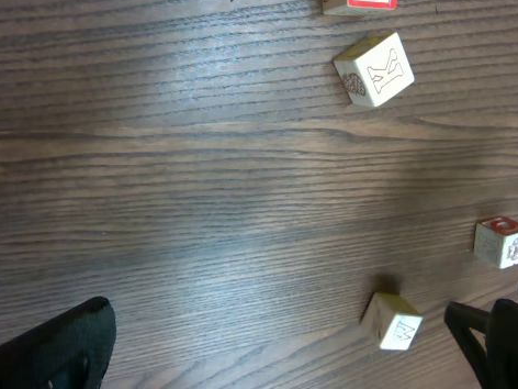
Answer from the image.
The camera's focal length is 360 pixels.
<question>Suppose two grippers wait at opposite side edges of the image. Which one, right or left, has the shorter reach to the small cube at pixel 393,319? Answer in JSON.</question>
<answer>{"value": "right"}</answer>
<question>Which gripper side, left or right, should face away from the small cube at pixel 393,319 for a sideways push, as the camera sees it? Answer in JSON.</question>
<answer>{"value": "left"}</answer>
